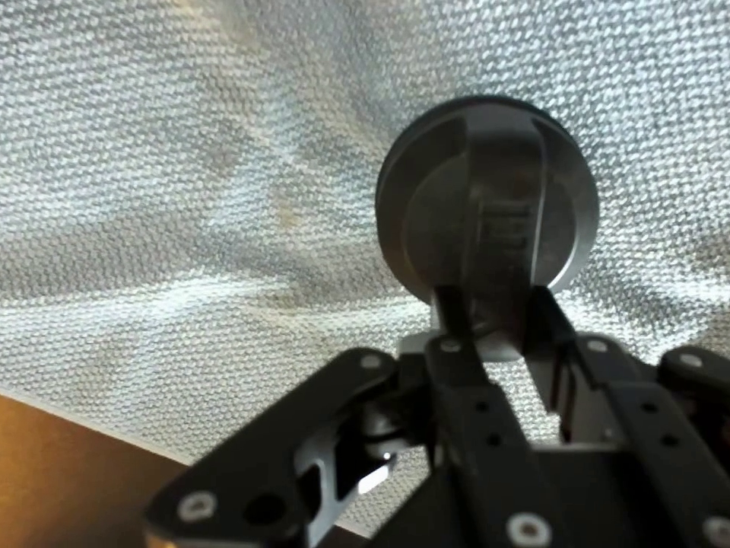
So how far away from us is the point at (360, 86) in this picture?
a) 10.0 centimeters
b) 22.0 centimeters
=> b)
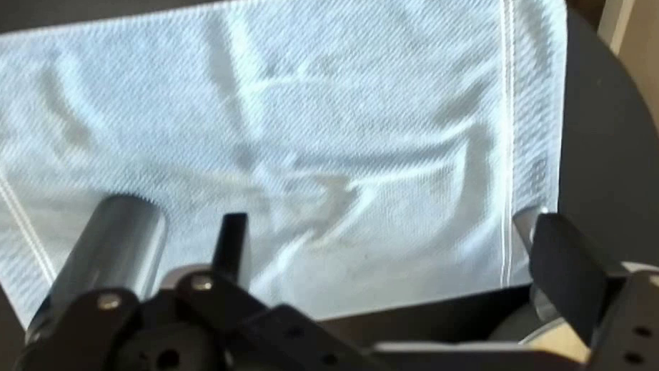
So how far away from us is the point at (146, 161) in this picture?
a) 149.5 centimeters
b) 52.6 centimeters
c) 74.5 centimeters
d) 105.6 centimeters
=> b)
